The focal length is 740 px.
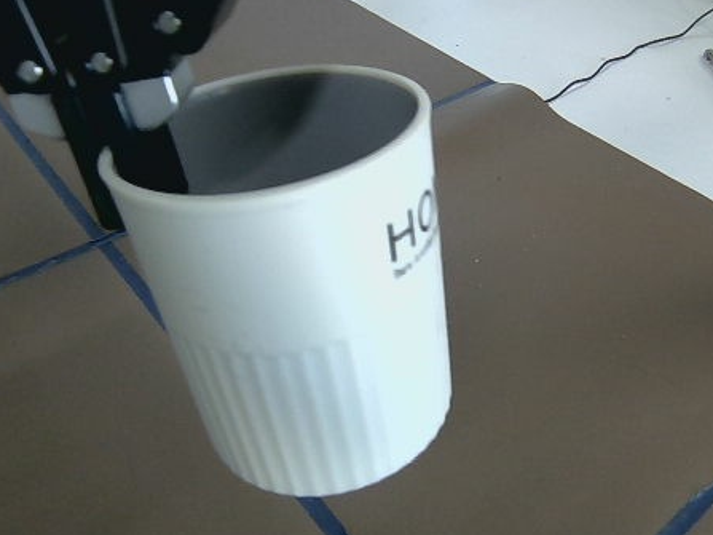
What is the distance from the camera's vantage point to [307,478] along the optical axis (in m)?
0.22

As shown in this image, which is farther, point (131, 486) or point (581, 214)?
point (581, 214)

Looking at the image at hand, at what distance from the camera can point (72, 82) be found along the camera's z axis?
0.602ft

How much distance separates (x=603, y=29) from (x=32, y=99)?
1.02m

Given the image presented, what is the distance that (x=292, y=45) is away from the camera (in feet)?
2.60

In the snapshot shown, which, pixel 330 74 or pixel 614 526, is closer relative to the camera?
pixel 330 74

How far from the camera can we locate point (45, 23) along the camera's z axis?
177mm

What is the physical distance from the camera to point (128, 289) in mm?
515

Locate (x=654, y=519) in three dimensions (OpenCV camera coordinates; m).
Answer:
(0.156, 0.132, 0.375)

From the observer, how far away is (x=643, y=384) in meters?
0.44

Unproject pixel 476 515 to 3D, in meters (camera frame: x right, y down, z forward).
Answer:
(0.062, 0.129, 0.381)

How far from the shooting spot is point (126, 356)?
1.540 ft

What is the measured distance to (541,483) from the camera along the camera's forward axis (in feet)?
1.29

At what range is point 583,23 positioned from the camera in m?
1.07

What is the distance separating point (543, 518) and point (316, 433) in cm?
21.8

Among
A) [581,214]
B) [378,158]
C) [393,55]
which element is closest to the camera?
[378,158]

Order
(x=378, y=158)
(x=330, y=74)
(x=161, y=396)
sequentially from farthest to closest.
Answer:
(x=161, y=396) → (x=330, y=74) → (x=378, y=158)

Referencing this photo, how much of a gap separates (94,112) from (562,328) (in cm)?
36.2

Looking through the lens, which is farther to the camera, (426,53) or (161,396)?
(426,53)

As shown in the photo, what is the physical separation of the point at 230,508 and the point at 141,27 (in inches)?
11.00

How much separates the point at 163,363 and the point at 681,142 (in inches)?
25.49

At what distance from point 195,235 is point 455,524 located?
259 mm

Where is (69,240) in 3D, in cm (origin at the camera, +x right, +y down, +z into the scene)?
(-20.8, -2.0, 55.6)
